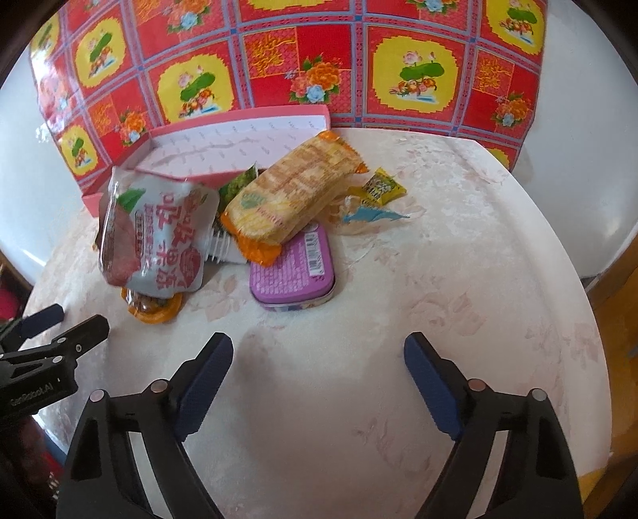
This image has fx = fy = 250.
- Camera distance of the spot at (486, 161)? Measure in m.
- 0.228 meters
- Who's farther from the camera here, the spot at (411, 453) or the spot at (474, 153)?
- the spot at (474, 153)
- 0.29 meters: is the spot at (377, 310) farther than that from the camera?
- no
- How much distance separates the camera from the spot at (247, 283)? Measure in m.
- 0.147 meters
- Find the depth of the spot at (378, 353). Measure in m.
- 0.118 meters
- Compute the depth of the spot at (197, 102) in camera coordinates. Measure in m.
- 0.252 meters
